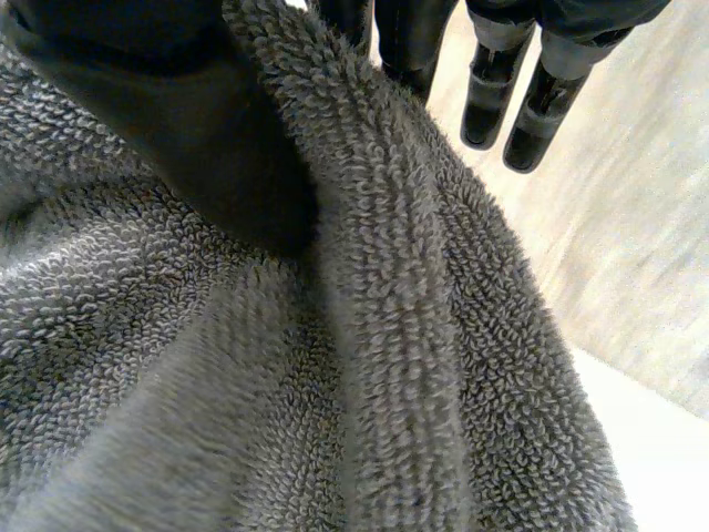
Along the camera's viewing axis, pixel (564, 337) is 603 mm out.
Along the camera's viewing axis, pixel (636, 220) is 543 mm out.
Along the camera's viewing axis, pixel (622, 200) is 555 mm out.
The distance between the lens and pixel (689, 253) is 506 mm.
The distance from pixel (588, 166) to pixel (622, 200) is 62 mm.
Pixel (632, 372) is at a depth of 548 mm.
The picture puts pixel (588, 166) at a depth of 581 mm.
